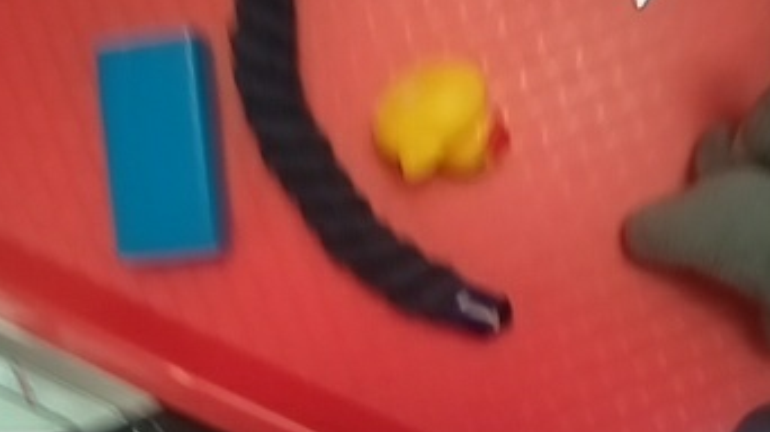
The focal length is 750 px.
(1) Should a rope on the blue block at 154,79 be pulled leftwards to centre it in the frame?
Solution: no
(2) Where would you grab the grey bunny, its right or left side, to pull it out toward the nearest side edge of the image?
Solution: right
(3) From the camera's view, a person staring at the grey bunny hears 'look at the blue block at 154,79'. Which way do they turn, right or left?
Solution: left
